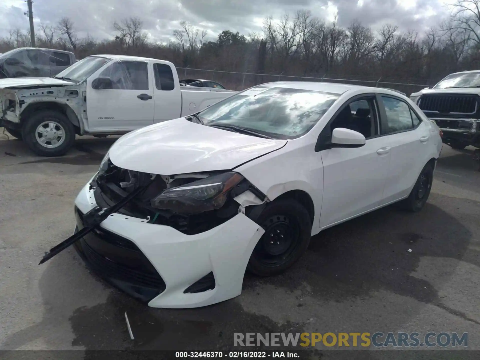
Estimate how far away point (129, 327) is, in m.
2.57
